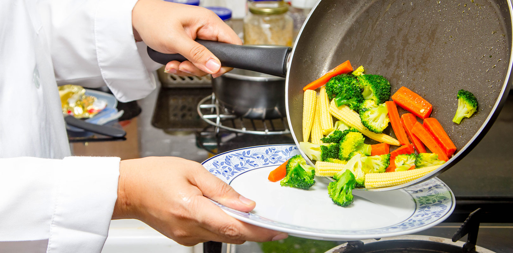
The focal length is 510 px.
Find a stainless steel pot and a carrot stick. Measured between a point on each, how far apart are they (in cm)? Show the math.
Stainless steel pot: pixel (250, 94), depth ≈ 72.3 cm
Carrot stick: pixel (329, 75), depth ≈ 56.0 cm
Gap in the image plane ≈ 8.9 cm
Depth gap = 72.3 − 56.0 = 16.3 cm
Total distance = √(gap in the image plane² + depth gap²) = √(8.9² + 16.3²) = 18.6 cm
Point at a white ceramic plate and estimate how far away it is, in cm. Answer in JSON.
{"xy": [319, 204], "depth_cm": 50.4}
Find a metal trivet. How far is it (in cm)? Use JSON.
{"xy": [237, 122], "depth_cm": 83.5}
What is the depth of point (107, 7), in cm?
63.9
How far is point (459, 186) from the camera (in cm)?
64.3
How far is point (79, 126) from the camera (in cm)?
77.7
